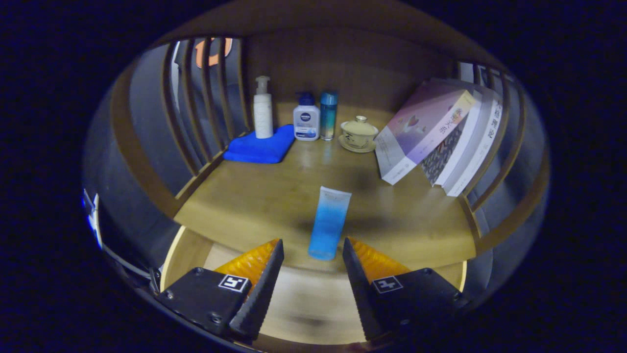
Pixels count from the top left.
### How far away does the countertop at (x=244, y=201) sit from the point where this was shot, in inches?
~8.7 in

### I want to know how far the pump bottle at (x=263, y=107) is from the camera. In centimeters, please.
~31.6 cm

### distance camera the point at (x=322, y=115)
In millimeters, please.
~335 mm

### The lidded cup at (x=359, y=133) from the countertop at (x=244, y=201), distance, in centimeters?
~25.3 cm

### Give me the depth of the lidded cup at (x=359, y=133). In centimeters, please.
~29.5 cm

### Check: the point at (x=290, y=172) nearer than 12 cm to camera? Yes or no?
no

